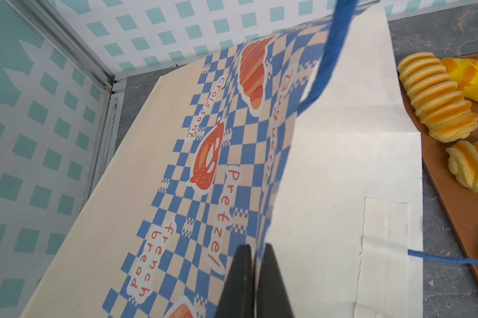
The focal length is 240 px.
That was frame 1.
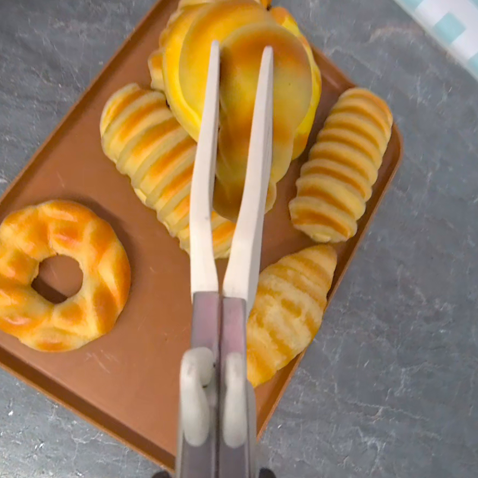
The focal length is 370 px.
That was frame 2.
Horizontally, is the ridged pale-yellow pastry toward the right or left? right
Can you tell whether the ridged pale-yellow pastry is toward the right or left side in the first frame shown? right
